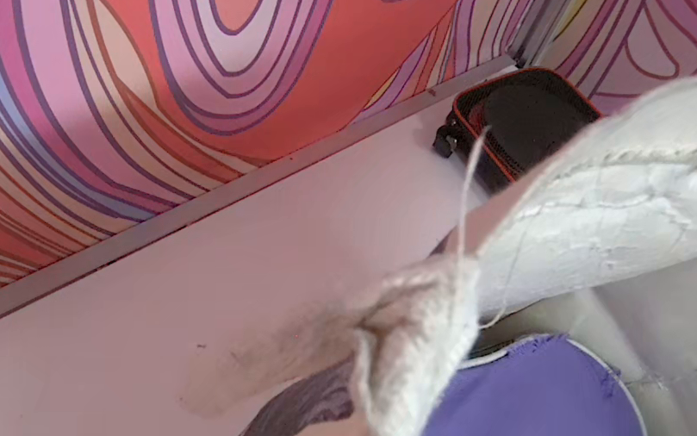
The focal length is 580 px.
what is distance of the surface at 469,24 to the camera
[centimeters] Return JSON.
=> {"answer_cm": 73}
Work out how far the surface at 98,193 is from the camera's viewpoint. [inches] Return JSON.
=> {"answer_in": 18}
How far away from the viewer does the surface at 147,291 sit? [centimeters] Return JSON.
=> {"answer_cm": 46}
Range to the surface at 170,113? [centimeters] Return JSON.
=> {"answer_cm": 48}
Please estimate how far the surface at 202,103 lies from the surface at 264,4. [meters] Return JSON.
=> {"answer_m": 0.09}
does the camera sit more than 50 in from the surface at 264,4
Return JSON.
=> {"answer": false}
